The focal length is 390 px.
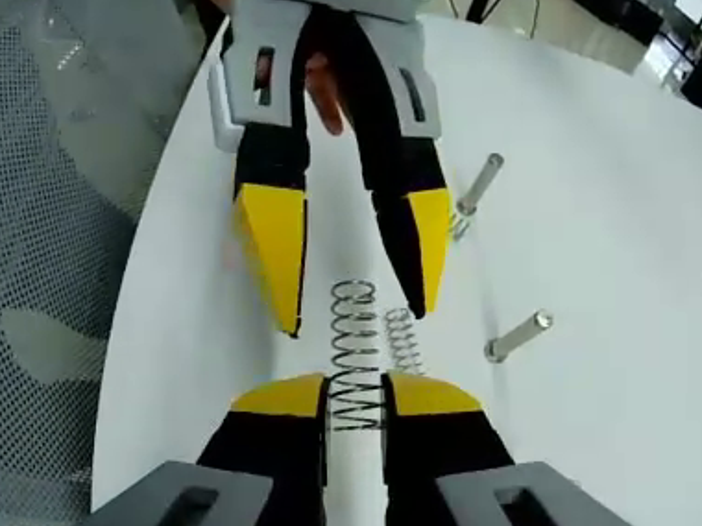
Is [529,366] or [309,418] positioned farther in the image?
[529,366]

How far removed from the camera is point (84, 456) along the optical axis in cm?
18.1

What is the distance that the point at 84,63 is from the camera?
21.2 cm

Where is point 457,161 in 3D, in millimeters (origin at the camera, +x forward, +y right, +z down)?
(327, 94, -88)

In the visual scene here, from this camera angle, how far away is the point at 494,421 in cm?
21.7

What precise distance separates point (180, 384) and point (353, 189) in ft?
0.60

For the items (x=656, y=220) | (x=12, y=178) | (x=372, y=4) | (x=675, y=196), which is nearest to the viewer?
(x=372, y=4)

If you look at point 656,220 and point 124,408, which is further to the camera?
point 656,220

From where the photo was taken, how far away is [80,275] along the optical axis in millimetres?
218

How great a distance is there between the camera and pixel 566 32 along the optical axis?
2643 millimetres

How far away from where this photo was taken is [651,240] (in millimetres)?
332

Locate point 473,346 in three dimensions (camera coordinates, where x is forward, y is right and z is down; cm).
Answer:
(24.1, 7.9, 5.5)

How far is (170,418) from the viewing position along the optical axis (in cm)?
18.5

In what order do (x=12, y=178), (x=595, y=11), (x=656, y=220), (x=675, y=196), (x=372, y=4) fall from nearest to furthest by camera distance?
(x=372, y=4), (x=12, y=178), (x=656, y=220), (x=675, y=196), (x=595, y=11)

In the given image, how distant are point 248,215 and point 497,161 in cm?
19.5

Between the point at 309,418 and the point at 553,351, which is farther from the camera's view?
the point at 553,351

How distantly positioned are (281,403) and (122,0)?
1.106ft

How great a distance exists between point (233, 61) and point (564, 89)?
514 millimetres

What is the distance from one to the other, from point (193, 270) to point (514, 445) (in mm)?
228

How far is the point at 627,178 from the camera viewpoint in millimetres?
380

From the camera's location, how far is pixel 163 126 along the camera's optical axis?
30.6 cm

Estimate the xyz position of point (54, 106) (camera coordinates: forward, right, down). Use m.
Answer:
(0.192, -0.202, -0.098)

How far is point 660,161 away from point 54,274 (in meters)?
0.70
